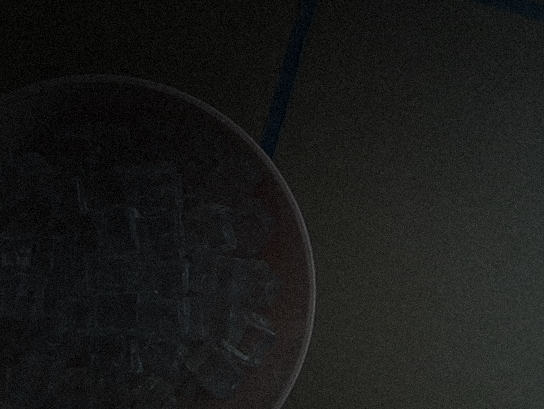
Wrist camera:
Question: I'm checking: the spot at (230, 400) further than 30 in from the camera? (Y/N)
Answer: N

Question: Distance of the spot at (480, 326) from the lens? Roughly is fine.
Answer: 15 in

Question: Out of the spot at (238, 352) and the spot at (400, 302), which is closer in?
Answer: The spot at (238, 352)

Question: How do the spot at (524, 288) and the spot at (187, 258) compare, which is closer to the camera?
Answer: The spot at (187, 258)

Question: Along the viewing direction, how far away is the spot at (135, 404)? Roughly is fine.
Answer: 13 in

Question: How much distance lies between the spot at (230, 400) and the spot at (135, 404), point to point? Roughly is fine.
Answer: 2 in

